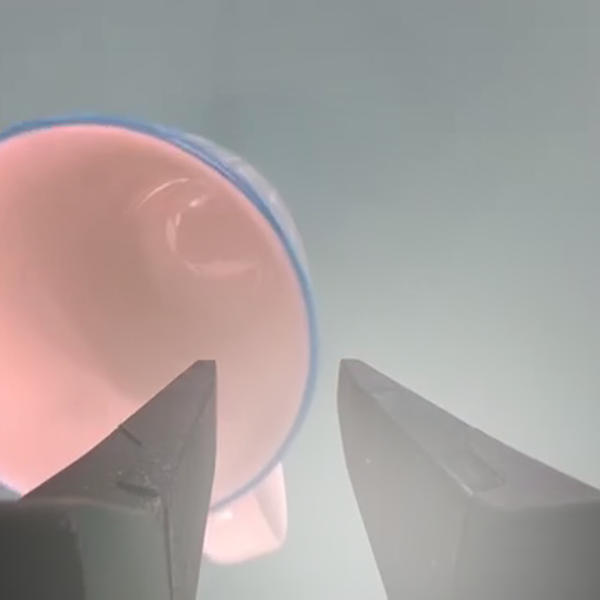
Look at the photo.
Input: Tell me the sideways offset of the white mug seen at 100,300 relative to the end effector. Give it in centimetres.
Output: 4.9 cm left
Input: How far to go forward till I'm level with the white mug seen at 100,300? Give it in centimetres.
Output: 4.1 cm
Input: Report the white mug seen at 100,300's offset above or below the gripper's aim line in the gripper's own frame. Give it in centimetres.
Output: 0.5 cm up
